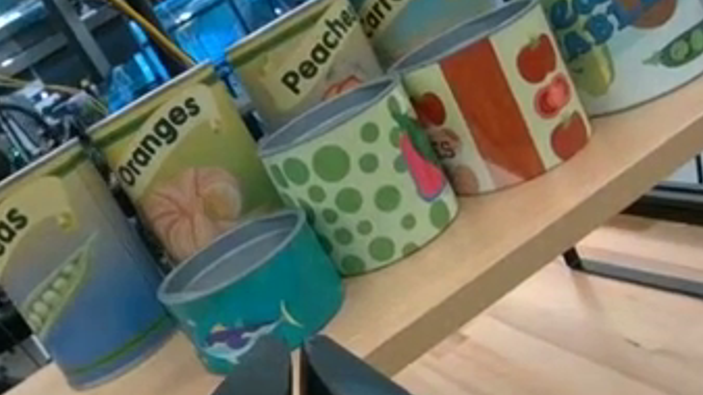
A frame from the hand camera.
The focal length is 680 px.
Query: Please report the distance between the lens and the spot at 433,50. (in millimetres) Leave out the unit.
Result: 310
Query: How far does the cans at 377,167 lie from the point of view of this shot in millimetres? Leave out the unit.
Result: 244
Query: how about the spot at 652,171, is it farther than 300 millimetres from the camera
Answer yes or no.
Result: No
